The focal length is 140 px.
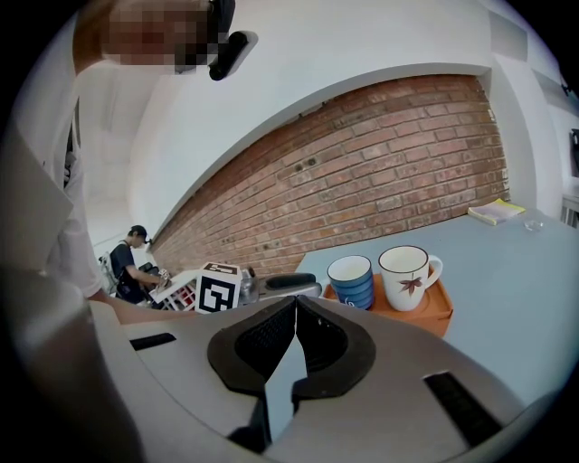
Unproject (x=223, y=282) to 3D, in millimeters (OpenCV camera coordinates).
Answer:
(-96, 66, 163)

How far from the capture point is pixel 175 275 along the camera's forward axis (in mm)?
2029

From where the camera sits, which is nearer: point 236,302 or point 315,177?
point 236,302

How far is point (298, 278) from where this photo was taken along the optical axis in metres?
0.258

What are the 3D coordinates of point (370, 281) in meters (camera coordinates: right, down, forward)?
(0.119, 0.078, 0.195)

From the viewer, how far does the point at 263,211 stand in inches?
30.89

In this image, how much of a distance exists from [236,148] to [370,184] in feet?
2.204

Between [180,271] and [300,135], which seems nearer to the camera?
[300,135]

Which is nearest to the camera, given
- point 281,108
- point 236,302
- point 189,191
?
point 236,302

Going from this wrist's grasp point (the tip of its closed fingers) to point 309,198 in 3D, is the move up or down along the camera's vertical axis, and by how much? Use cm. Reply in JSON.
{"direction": "up", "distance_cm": 22.3}

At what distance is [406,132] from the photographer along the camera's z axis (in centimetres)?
39.7

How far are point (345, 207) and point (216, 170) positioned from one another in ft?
2.593

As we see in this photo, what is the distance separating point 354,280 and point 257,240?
76.9cm

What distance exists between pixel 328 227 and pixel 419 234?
0.417 meters

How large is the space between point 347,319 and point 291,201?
0.667m

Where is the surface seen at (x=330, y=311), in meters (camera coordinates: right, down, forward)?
(0.023, 0.052, 0.082)

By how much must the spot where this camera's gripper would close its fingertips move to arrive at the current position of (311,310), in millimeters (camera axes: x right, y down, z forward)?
(18, -1, -23)

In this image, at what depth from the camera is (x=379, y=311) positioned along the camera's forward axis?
0.200 m

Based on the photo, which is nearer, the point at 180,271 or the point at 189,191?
the point at 189,191

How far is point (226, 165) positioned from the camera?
0.772 meters

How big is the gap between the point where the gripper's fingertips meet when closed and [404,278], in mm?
163

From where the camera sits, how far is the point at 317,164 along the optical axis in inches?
23.14

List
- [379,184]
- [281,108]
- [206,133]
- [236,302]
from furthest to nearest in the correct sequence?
[206,133]
[379,184]
[281,108]
[236,302]

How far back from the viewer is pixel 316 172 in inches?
23.79

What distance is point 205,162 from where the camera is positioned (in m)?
0.657

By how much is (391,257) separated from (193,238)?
5.240 feet

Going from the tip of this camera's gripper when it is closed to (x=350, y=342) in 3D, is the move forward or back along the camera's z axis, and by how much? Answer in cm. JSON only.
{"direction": "back", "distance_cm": 5.5}
